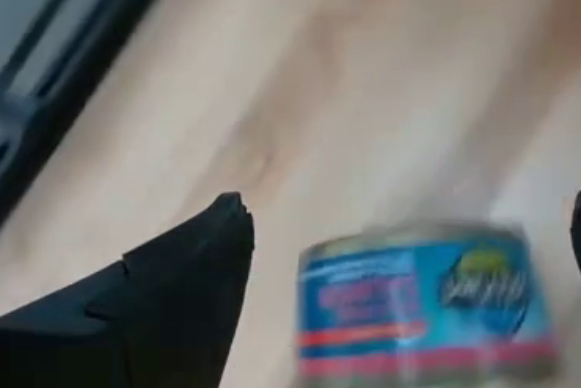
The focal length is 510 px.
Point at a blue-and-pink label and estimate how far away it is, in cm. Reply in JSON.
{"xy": [432, 305], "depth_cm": 14.0}
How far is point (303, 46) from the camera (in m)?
0.262
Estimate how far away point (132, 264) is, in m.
0.073
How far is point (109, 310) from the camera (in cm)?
6.0
